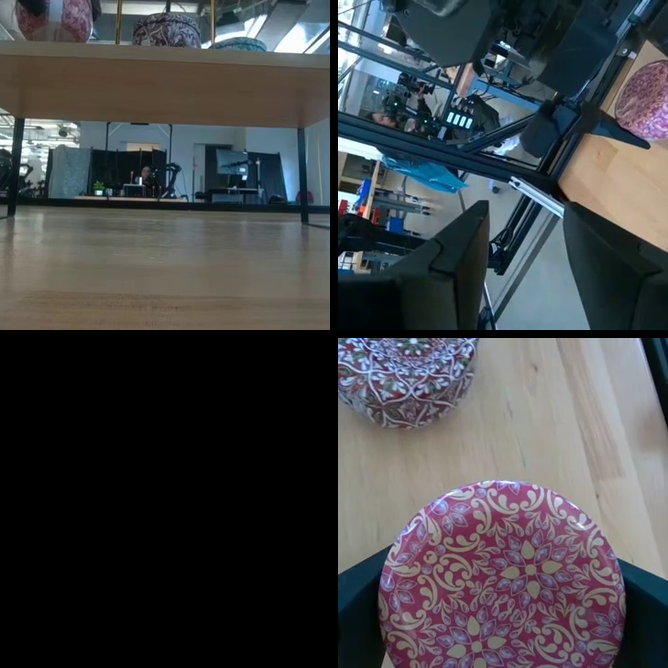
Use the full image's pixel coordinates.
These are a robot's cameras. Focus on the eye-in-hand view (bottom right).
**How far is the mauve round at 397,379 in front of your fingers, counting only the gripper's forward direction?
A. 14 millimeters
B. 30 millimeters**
A.

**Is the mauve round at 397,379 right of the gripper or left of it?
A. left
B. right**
A.

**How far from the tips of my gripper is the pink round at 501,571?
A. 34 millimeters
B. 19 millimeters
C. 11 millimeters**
A.

